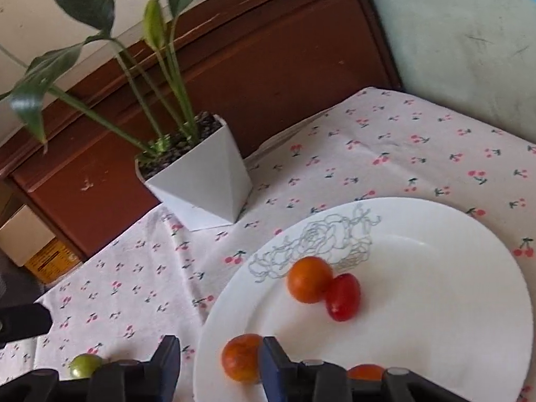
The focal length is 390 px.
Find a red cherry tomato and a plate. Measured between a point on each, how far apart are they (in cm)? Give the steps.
Red cherry tomato: at (342, 297), depth ≈ 21.8 cm
Plate: at (447, 311), depth ≈ 18.9 cm
Offset across the image ≈ 5.6 cm
Depth offset = 21.8 - 18.9 = 2.9 cm
Total distance = √(offset across the image² + depth offset²) = √(5.6² + 2.9²) = 6.3 cm
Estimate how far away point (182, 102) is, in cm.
31.9
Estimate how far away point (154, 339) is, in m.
0.31
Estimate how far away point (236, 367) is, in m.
0.21
